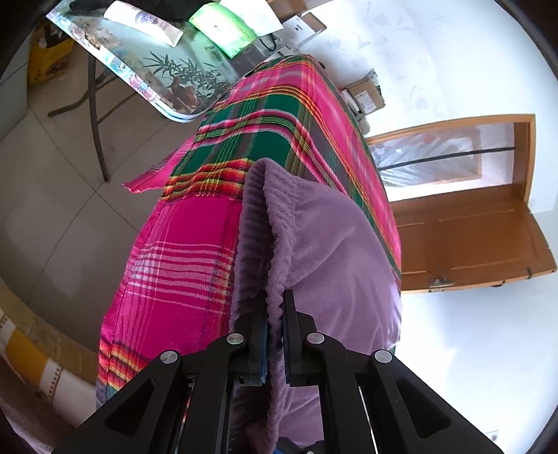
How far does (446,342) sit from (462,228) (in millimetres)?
866

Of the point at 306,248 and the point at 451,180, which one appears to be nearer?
the point at 306,248

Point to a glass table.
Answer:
[140,59]

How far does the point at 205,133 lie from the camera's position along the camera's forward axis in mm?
179

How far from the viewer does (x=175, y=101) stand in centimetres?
21.7

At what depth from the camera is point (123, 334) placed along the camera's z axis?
93 mm

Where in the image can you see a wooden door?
[471, 217]

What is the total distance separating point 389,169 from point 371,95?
0.907 metres

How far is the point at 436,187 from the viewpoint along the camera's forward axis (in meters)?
1.588

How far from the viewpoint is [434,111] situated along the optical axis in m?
0.908

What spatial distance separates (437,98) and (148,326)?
1.576 meters

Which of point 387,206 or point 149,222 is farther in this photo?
point 387,206

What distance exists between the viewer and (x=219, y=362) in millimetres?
64

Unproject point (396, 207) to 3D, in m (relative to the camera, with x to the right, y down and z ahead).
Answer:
(1.124, -0.308, 1.819)

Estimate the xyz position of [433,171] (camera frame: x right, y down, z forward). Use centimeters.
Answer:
(138.9, -61.5, 149.2)

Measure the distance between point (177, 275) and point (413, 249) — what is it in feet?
5.503

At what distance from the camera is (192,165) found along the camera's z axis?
15.0 cm

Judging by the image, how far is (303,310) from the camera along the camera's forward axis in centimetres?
14.0

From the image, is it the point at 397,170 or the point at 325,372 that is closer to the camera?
the point at 325,372

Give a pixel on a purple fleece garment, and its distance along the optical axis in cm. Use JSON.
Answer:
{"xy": [324, 244], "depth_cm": 15.8}
